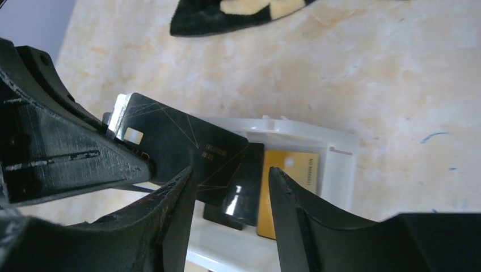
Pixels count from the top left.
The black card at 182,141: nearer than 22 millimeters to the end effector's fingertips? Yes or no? no
